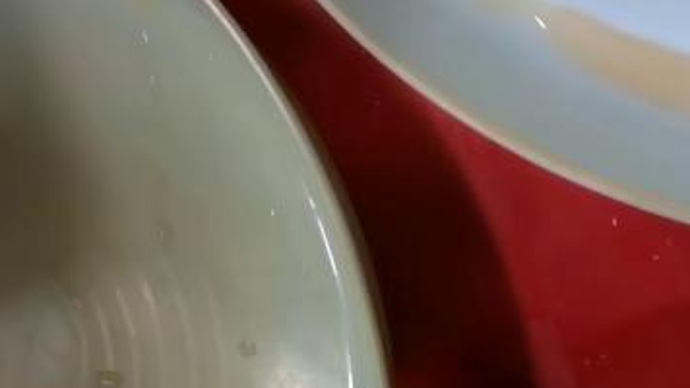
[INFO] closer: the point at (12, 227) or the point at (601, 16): the point at (601, 16)
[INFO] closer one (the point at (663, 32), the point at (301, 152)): the point at (663, 32)
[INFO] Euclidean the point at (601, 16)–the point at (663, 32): 0.8cm
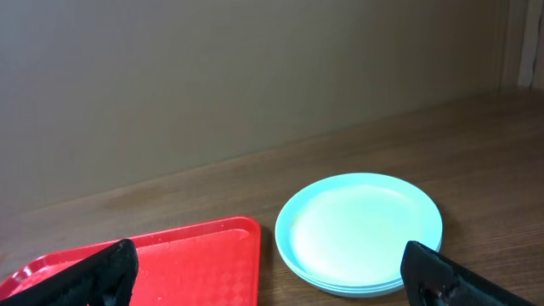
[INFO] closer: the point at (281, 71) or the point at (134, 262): the point at (134, 262)
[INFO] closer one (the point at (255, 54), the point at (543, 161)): the point at (543, 161)
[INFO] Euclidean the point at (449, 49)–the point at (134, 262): 65.3cm
